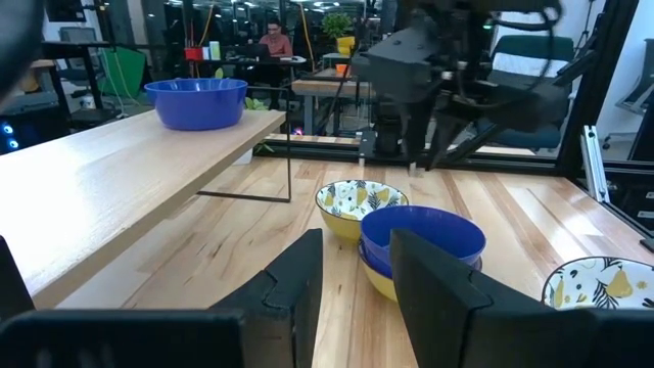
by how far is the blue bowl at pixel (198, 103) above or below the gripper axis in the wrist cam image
up by 0.018 metres
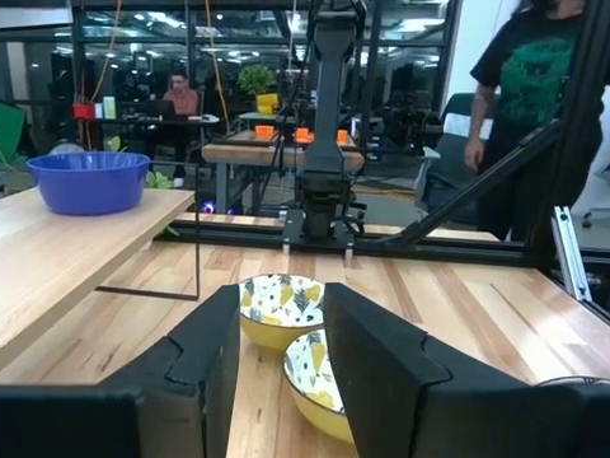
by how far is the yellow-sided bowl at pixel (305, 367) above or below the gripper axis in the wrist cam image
down by 0.185 metres
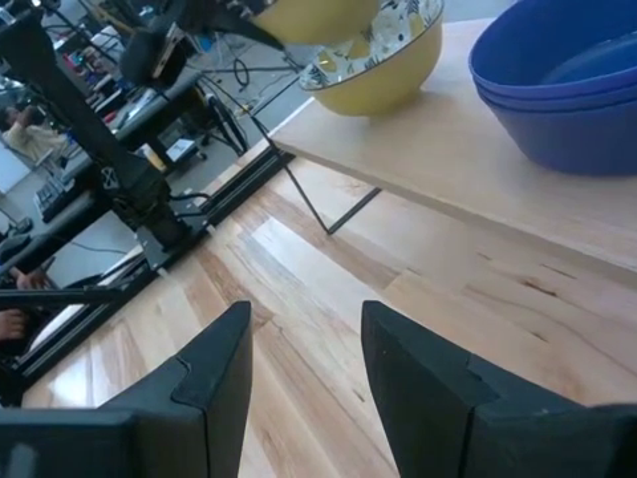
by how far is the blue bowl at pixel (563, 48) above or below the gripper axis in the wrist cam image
up by 0.072 metres
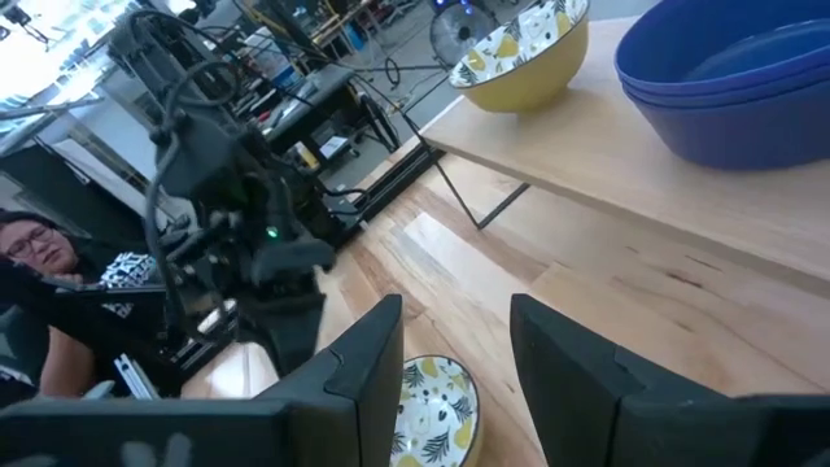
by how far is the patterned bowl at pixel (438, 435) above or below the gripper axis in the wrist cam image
down by 0.224 metres
